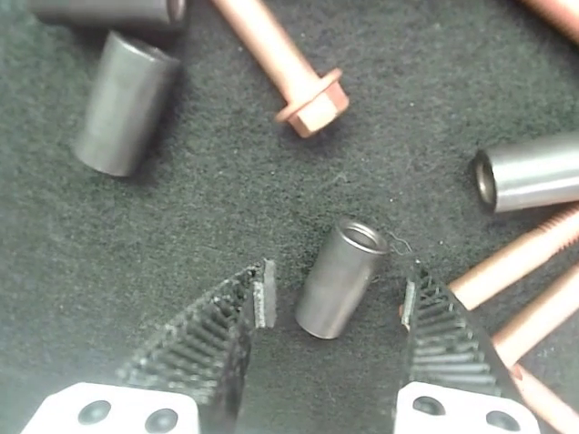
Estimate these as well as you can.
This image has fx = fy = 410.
distance camera to the copper bolt at (x=285, y=62) ... 0.11 m
the black cloth at (x=208, y=217) camera range ... 0.15 m
the longer shiny sleeve at (x=535, y=172) vs the surface at (x=12, y=109) nearer ... the longer shiny sleeve at (x=535, y=172)
nearer of the surface at (x=512, y=121) and the surface at (x=119, y=337) ... the surface at (x=512, y=121)
range to the surface at (x=425, y=170) ... 0.13 m
the surface at (x=267, y=310) z distance from camera ... 0.13 m
